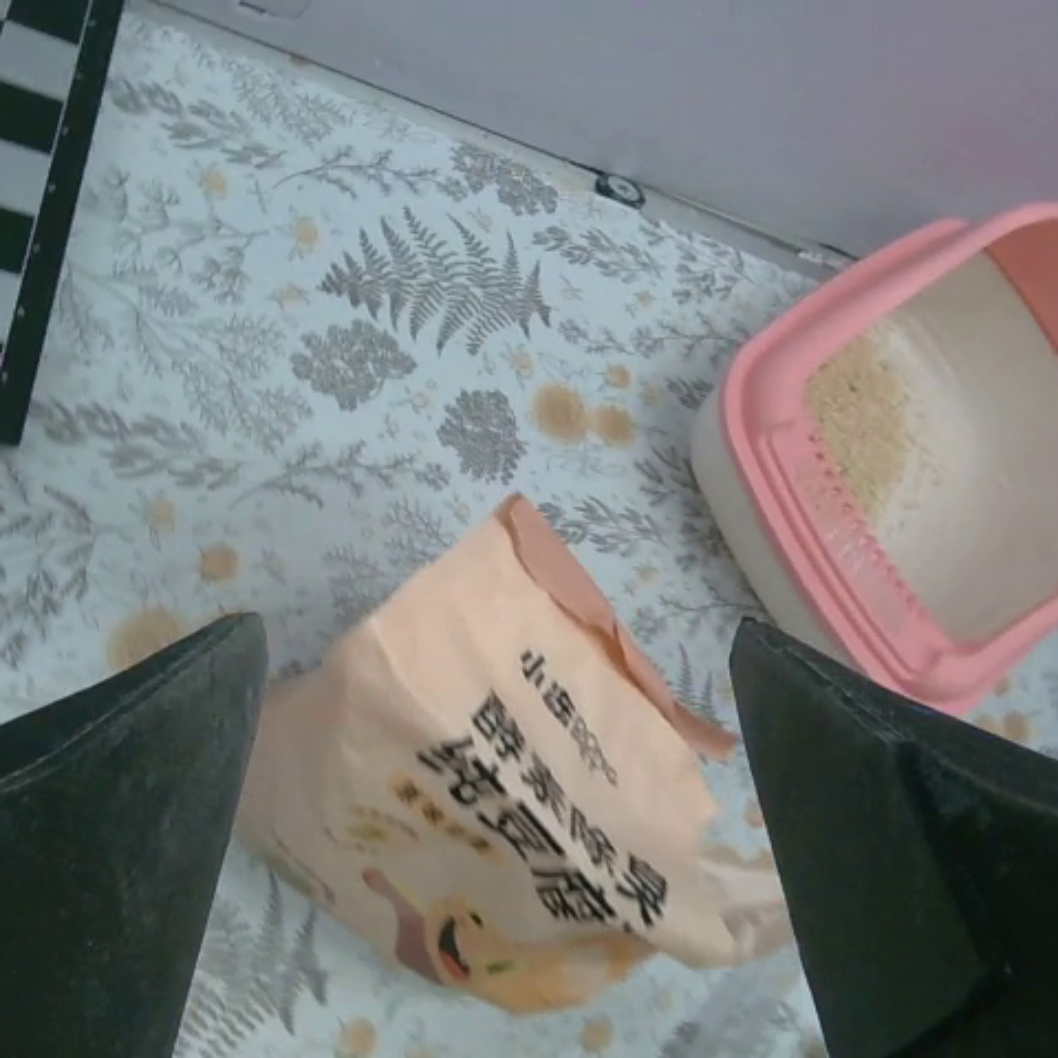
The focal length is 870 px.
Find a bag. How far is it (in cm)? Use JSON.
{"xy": [477, 783], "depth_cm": 29.9}
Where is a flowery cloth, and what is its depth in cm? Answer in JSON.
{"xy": [340, 329], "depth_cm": 51.4}
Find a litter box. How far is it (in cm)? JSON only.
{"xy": [1017, 452], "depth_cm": 71.9}
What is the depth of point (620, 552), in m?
0.564
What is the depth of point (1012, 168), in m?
0.626
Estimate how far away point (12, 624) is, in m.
0.406
